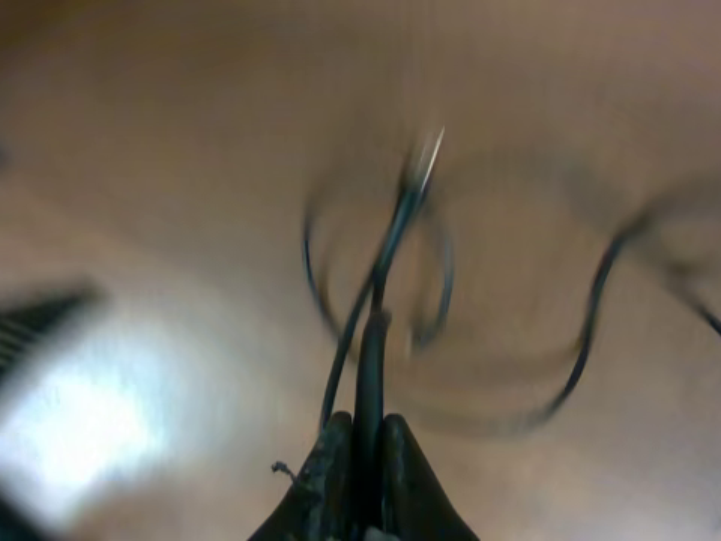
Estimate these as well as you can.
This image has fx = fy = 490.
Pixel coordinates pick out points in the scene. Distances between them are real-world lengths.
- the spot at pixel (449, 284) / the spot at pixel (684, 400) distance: 0.177 m
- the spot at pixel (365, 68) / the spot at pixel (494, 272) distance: 0.213 m
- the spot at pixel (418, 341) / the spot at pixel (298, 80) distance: 0.263 m
